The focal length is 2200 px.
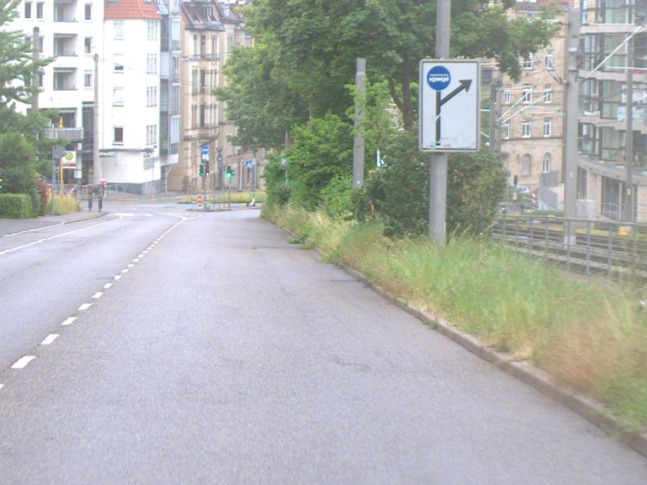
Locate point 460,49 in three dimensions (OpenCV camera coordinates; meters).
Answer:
(2.24, -3.14, 35.97)

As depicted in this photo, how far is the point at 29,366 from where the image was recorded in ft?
60.6

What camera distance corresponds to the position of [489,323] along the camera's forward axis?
916 inches

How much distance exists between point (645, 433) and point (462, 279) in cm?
1393

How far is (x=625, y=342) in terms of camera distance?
16.4m

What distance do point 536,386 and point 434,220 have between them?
19.4m

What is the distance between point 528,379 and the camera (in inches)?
717

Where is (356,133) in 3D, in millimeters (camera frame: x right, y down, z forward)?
(930, -3064, 62592)

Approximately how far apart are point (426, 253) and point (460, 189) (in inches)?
63.3

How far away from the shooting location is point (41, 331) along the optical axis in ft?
74.8

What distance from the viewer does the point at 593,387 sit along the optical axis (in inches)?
637

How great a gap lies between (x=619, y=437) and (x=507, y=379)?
4410 mm

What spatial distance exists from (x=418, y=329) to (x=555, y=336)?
5211 mm

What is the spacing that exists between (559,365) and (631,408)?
3.88 metres

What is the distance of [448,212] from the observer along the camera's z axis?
36.8m

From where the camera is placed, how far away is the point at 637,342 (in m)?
15.7

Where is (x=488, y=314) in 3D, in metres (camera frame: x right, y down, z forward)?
(1.81, 0.78, 24.13)

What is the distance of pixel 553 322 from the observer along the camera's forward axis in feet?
65.5
